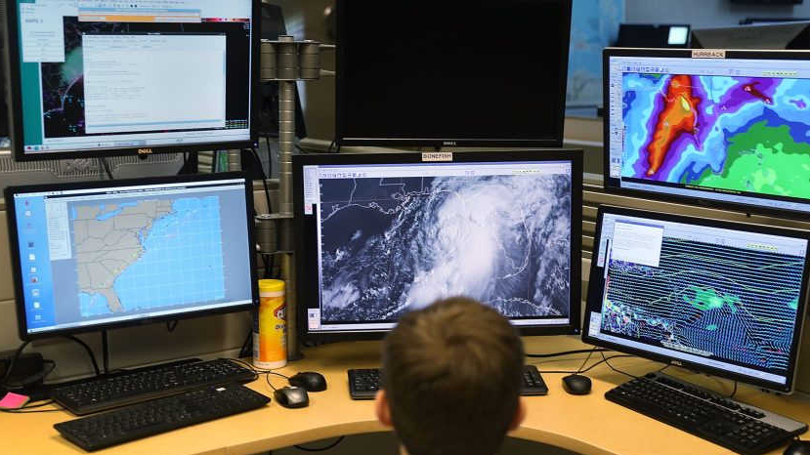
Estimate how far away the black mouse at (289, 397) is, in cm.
205.1
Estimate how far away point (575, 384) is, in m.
2.146
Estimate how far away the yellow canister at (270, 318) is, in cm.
229.1
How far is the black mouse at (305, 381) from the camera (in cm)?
215.6
